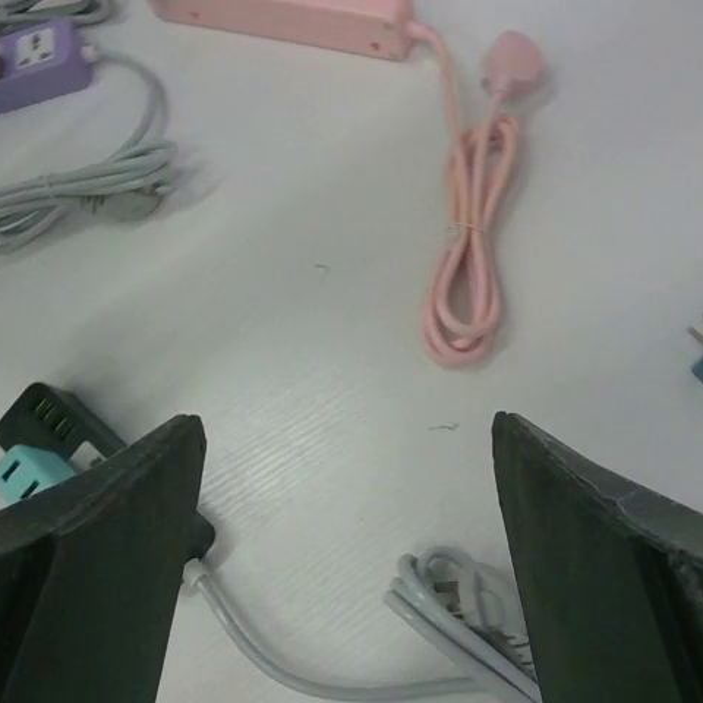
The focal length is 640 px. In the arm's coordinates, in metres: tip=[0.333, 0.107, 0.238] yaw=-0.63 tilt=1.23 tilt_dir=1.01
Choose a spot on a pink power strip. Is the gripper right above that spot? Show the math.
Pink power strip: at (347, 32)
Where the gripper would land: (426, 511)
Offset right in the picture ≈ -0.042 m
Offset up in the picture ≈ 0.337 m
Picture right, in the arm's axes = (cos(yaw), sin(yaw)) = (cos(-0.63), sin(-0.63)) = (0.808, -0.589)
Picture up, in the arm's axes = (-sin(yaw), cos(yaw)) = (0.589, 0.808)
Move = offset right · picture right + offset up · picture up = -0.042 · (0.808, -0.589) + 0.337 · (0.589, 0.808) = (0.165, 0.297) m
Goal = tip + move = (0.333, 0.107) + (0.165, 0.297) = (0.498, 0.404) m
Length of the move = √(0.165² + 0.297²) = 0.340 m
Lined up (within 0.02 m)? 0.340 ≥ 0.02, so no
